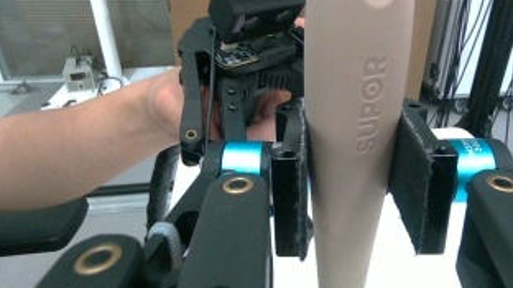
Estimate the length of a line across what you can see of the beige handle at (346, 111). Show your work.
Real span ≈ 2.3 cm
Edge pixels: (306, 110), (398, 113)
Apparent span = sqrt((398 - 306)^2 + (113 - 110)^2) = 92 px
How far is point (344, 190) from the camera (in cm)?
9.7
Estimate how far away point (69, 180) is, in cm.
35.2
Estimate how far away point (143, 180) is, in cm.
156.4
